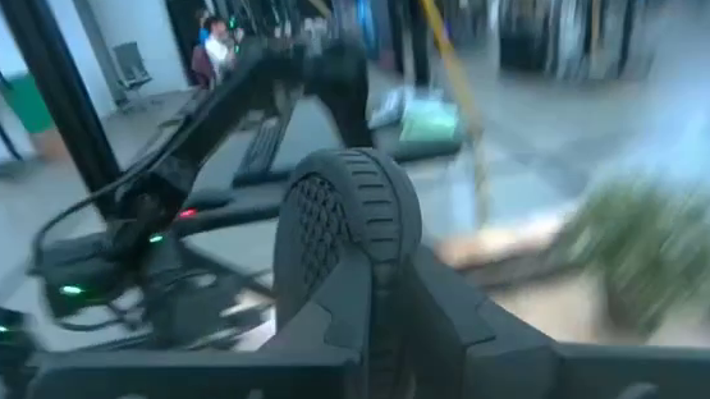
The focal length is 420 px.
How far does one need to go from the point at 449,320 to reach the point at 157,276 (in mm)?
435

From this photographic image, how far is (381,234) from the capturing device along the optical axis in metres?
0.104

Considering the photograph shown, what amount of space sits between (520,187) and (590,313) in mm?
2268

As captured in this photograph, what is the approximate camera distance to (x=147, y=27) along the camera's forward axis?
5.343 metres

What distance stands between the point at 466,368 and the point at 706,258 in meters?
0.516

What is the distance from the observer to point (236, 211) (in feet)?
3.144

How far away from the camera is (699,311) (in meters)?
0.442

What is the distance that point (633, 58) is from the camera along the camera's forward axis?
452.4 cm

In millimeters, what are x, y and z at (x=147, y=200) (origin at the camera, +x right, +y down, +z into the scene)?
(-214, 1, 421)

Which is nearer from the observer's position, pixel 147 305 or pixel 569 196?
pixel 147 305

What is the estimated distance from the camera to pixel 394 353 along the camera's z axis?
10.0cm

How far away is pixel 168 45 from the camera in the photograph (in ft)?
18.035

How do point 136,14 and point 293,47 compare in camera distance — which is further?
point 136,14

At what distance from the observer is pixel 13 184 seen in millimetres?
4537

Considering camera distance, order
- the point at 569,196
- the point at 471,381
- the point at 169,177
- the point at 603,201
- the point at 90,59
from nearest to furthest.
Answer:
the point at 471,381
the point at 169,177
the point at 603,201
the point at 569,196
the point at 90,59

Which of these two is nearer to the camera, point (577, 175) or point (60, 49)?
point (60, 49)

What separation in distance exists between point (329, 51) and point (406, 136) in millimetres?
524

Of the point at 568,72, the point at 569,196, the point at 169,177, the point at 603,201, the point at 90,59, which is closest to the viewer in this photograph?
the point at 169,177

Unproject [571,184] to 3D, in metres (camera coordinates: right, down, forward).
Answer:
(1.388, -0.096, 2.666)

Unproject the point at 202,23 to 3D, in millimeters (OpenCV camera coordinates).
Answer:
(-1945, -2248, 5165)

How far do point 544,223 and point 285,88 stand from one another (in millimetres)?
603

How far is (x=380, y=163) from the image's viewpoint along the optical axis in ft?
0.393

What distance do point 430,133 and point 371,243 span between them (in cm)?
88.3
